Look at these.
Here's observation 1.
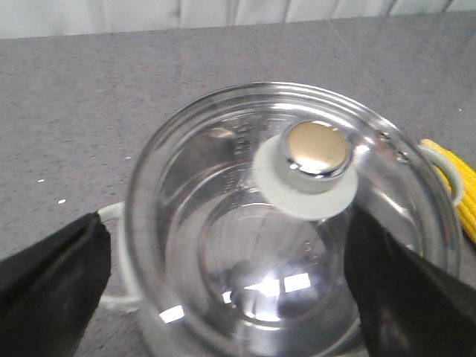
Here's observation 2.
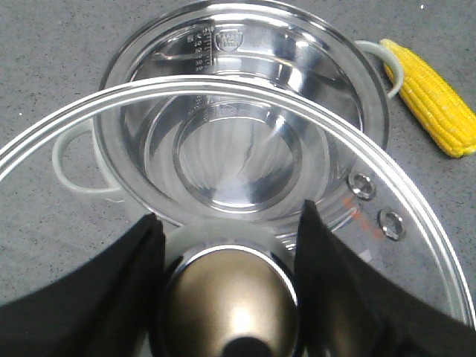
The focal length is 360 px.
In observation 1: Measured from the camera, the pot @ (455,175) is 30.8 centimetres away.
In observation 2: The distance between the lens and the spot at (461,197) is 42.1 centimetres.
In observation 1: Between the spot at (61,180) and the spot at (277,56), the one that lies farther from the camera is the spot at (277,56).
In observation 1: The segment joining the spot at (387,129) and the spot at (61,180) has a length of 34.4 centimetres.
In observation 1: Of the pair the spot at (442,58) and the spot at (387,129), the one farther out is the spot at (442,58).
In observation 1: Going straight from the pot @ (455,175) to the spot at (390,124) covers 6.8 centimetres.
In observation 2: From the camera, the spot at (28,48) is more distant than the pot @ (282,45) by 11.8 centimetres.
